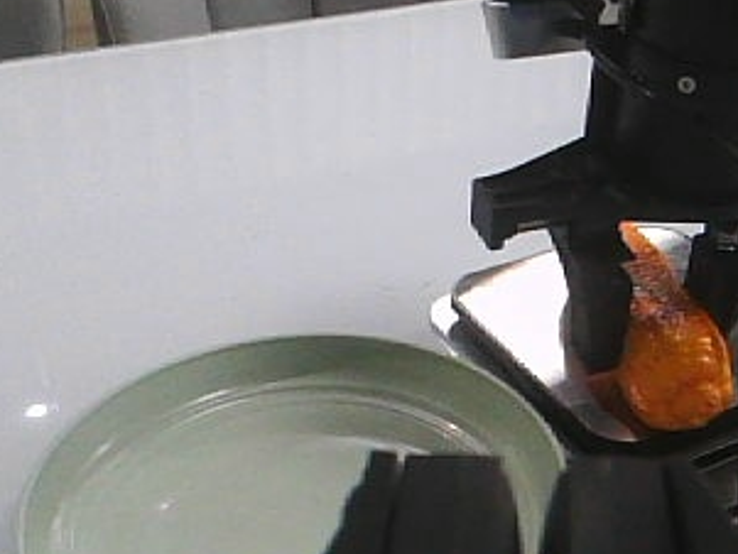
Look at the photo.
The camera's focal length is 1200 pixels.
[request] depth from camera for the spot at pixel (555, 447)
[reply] 0.464 m
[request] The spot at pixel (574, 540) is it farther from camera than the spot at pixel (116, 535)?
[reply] nope
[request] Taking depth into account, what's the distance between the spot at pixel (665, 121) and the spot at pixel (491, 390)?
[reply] 0.153 m
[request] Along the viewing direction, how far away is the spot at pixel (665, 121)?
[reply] 0.392 m
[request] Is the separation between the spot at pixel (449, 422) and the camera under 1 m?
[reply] yep
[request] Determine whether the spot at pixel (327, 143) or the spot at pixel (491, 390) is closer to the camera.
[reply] the spot at pixel (491, 390)
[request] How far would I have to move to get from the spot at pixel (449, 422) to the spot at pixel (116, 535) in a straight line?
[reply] 0.138 m
